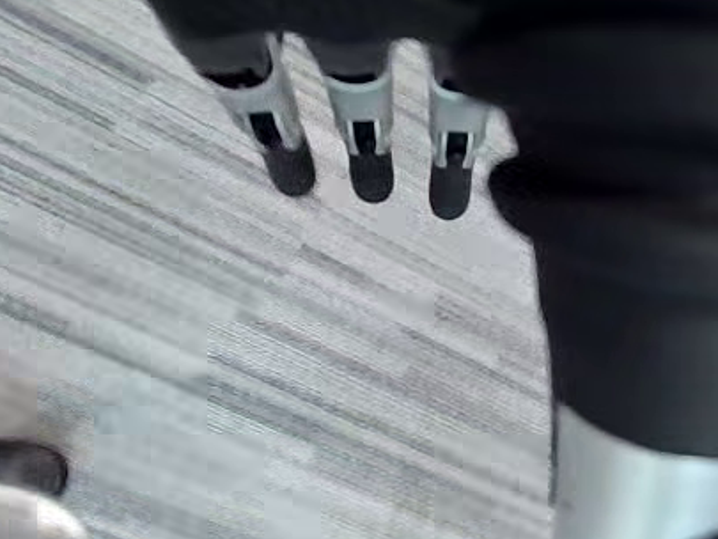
dist the grey striped carpet at [224, 366] to point [146, 302] in millimeters?
Answer:
91 millimeters.
